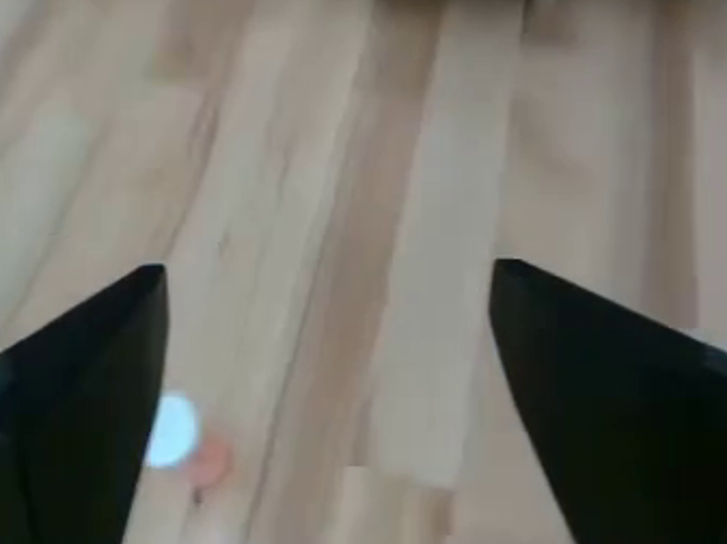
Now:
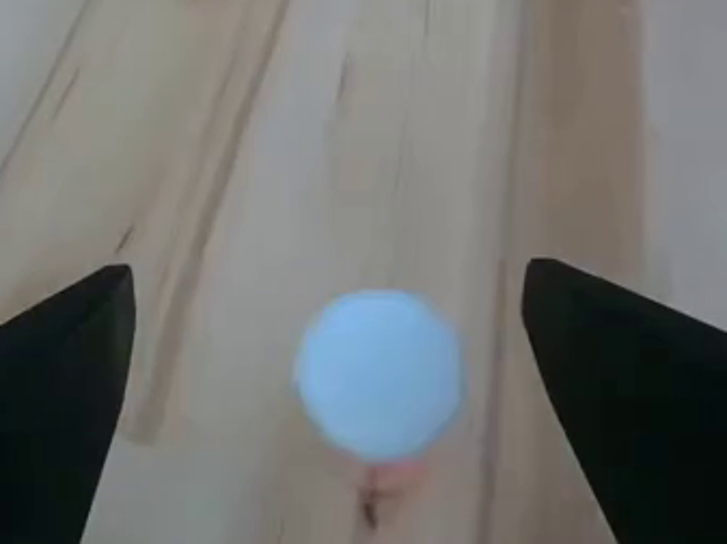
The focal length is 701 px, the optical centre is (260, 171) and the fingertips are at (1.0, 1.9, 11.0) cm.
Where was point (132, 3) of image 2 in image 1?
[104, 183]
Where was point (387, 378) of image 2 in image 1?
[163, 431]
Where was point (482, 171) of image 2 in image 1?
[289, 308]
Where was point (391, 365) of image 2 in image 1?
[166, 426]
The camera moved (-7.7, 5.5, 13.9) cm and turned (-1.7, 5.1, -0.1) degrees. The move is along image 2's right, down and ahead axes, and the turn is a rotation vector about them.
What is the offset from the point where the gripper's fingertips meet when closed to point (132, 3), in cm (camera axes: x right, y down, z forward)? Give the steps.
In image 1: (104, 183)
Lens distortion: small
With the camera's turn undone = (104, 183) rotated by (1.7, -5.1, 0.1) degrees = (37, 162)
Parallax in y = 162 − 3 = 159 px
Pixels from centre = 162 − 171 = -9 px
Depth = (focal length × move down − pixels from centre × move ahead) / parallax = (701 × 5.5 − (-9) × 13.9) / 159 = (3855.5 − (-125.1)) / 159 = 3980.6 / 159 = 25.0 cm
Right of the camera = (x − centre x) × depth / focal length = (132 − 260) × 25.0 / 701 = -4.6 cm
Down from the camera = (y − centre y) × depth / focal length = (3 − 171) × 25.0 / 701 = -6.0 cm
From the fingertips = (right, down, depth) − fingertips = (-4.6, -6.0, 25.0) − (1.0, 1.9, 11.0) = (-5.6, -7.9, 14.0) cm
Would closing now pinch that exact spot? no
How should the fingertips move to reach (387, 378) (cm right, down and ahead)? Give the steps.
In image 1: (163, 431)
Lens distortion: small
With the camera's turn undone = (163, 431) rotated by (1.7, -5.1, 0.1) degrees = (99, 411)
Parallax in x = 99 − 387 = -288 px
Pixels from centre = 99 − 260 = -161 px
Depth = (focal length × move right − pixels from centre × move ahead) / parallax = (701 × (-7.7) − (-161) × 13.9) / (-288) = (-5397.7 − (-2237.9)) / (-288) = -3159.8 / (-288) = 11.0 cm
Right of the camera = (x − centre x) × depth / focal length = (387 − 260) × 11.0 / 701 = 2.0 cm
Down from the camera = (y − centre y) × depth / focal length = (378 − 171) × 11.0 / 701 = 3.2 cm
From the fingertips = (right, down, depth) − fingertips = (2.0, 3.2, 11.0) − (1.0, 1.9, 11.0) = (1.0, 1.3, 0.0) cm
Would closing now pinch that exact spot? maybe
